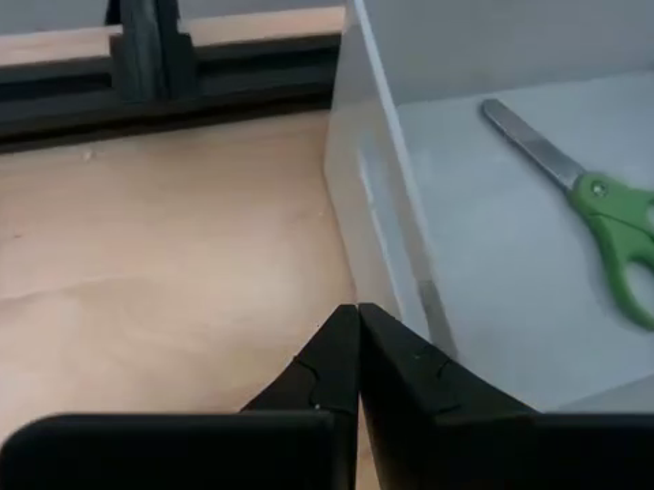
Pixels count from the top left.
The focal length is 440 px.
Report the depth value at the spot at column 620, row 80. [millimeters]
195
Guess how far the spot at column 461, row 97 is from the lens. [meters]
0.178
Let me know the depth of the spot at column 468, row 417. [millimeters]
57
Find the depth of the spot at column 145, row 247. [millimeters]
148
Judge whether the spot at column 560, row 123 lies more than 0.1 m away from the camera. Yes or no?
yes
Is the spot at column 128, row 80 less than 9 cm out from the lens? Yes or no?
no
